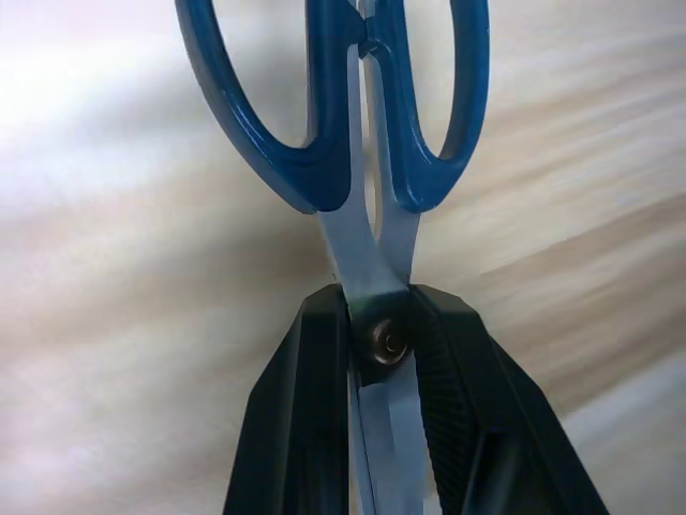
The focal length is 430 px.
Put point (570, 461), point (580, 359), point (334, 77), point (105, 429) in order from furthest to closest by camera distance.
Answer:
1. point (580, 359)
2. point (105, 429)
3. point (334, 77)
4. point (570, 461)

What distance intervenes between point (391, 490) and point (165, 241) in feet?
0.352

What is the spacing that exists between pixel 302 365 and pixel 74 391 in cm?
10.5

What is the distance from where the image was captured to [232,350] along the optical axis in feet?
0.469

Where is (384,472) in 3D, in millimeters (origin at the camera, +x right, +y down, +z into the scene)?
(9, 48, 94)

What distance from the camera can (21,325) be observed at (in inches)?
5.30

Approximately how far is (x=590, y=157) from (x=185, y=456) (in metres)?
0.207

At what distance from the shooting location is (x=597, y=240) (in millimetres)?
184

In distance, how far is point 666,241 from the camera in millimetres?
191

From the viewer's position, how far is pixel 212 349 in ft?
0.466

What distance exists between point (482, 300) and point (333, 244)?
10.0 centimetres

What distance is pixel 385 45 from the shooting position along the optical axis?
8.7 centimetres

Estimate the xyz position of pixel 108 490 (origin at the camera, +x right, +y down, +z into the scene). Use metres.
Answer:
(-0.071, 0.070, 0.127)

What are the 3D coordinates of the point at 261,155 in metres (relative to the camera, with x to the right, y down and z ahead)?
(-0.014, -0.019, 0.075)

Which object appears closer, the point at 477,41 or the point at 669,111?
the point at 477,41

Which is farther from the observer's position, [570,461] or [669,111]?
[669,111]

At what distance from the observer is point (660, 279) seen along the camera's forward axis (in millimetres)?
185

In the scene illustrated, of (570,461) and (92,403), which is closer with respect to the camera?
(570,461)

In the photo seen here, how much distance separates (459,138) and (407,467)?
0.077 m

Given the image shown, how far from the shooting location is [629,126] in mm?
205

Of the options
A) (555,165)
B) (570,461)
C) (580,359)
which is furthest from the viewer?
(555,165)

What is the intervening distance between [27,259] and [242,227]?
0.071 meters

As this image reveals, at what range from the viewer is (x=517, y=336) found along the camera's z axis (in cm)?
16.5
